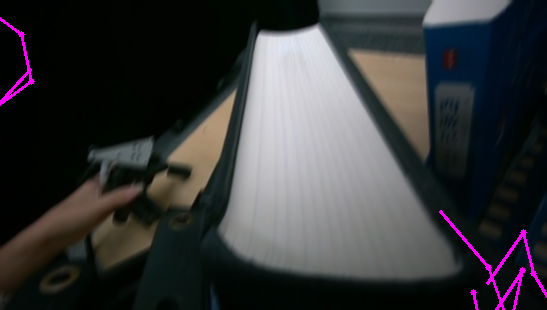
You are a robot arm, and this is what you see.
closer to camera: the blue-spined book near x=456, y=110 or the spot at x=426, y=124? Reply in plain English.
The blue-spined book near x=456, y=110, it seems.
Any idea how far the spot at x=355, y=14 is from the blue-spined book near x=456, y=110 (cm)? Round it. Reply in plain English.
Roughly 175 centimetres.
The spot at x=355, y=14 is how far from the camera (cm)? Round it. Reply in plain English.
The depth is 167 centimetres.
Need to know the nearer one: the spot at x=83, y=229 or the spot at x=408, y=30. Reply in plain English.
The spot at x=83, y=229, it seems.
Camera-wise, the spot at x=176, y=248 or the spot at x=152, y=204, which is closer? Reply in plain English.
The spot at x=176, y=248, it seems.
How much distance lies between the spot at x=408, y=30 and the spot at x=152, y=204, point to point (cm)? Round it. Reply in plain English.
Just about 161 centimetres.
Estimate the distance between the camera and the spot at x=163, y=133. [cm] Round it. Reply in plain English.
Approximately 163 centimetres.
